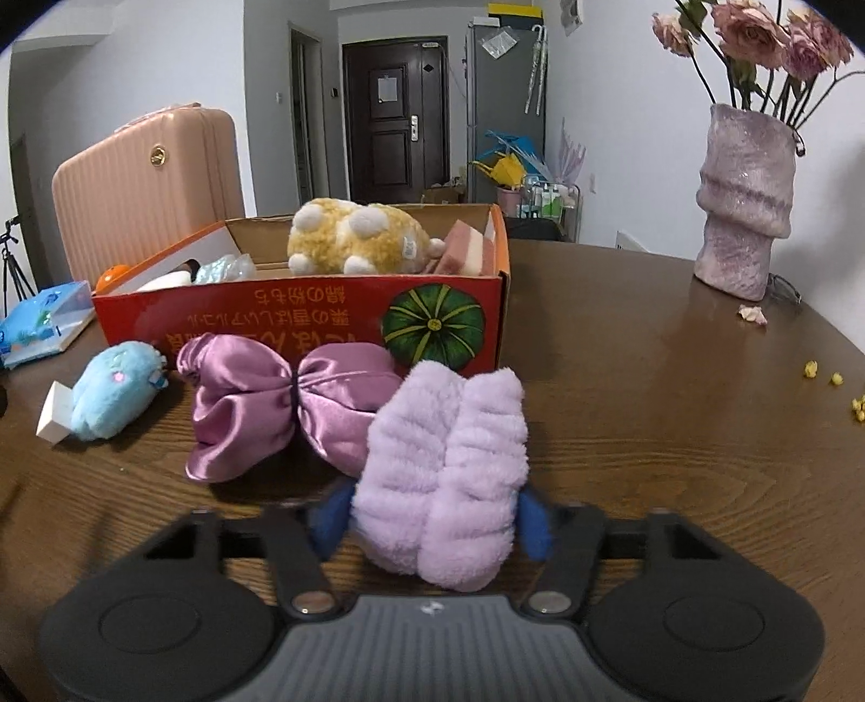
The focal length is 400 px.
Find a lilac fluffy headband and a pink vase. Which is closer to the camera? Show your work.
Lilac fluffy headband: at (433, 510), depth ≈ 12.6 cm
Pink vase: at (731, 249), depth ≈ 37.2 cm
Comparison: 12.6 < 37.2
Answer: lilac fluffy headband
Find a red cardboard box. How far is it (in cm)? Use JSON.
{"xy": [448, 320], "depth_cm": 22.1}
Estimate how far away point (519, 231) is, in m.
1.09
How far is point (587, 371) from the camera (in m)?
0.26
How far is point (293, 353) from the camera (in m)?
0.25
